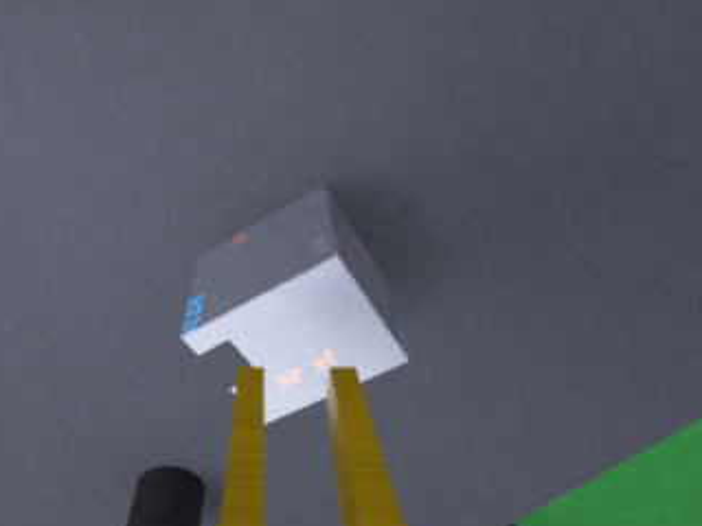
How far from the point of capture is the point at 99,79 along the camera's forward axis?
19.0cm

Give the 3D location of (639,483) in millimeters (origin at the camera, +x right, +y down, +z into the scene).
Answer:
(878, 682, 1815)

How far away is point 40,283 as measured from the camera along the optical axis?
0.765 ft

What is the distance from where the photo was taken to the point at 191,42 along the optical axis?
18.8cm

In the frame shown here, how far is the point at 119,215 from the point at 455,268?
15.5cm

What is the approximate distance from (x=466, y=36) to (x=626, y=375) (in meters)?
0.205

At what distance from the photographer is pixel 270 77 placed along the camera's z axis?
19.9 centimetres

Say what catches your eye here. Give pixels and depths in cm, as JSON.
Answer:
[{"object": "box", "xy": [292, 305], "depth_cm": 18.5}]

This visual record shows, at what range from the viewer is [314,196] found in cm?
22.1

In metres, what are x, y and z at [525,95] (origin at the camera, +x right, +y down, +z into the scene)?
(0.065, -0.065, 0.217)

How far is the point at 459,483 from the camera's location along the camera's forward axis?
0.347 metres

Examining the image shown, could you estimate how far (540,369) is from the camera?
299 mm

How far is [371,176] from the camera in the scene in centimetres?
22.7
